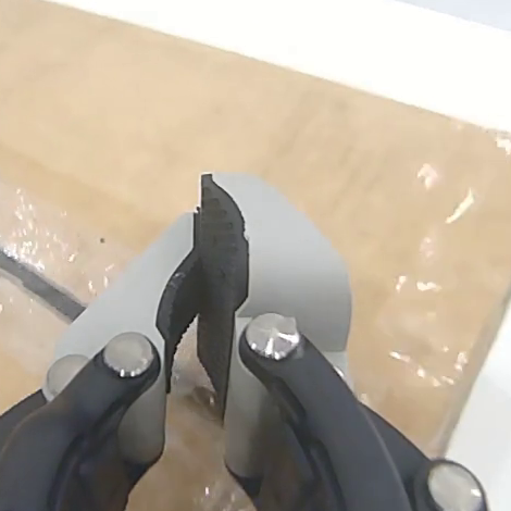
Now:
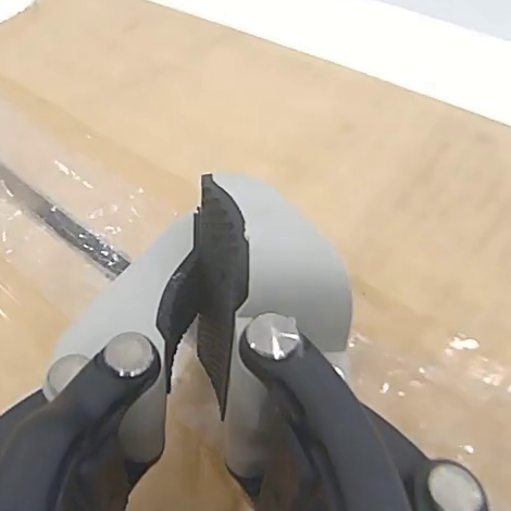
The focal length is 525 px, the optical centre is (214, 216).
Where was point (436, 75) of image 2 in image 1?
[344, 43]
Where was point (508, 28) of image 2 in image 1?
out of view
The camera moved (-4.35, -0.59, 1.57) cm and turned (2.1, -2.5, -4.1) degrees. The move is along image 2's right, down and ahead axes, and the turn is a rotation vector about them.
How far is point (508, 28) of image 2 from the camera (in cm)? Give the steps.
In image 1: out of view, so can't triangulate
Depth ≈ 132.7 cm
